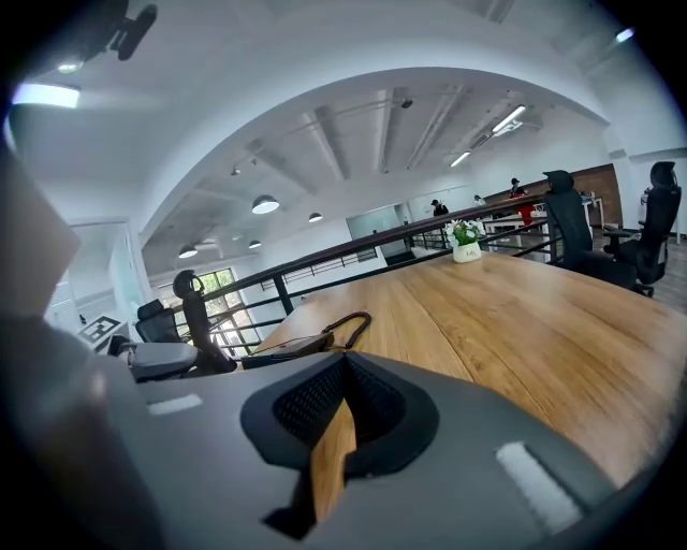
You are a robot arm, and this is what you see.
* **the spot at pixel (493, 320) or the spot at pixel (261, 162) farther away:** The spot at pixel (261, 162)
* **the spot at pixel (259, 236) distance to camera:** 19.5 feet
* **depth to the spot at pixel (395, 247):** 20.6 feet
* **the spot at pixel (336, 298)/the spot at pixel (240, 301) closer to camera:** The spot at pixel (336, 298)
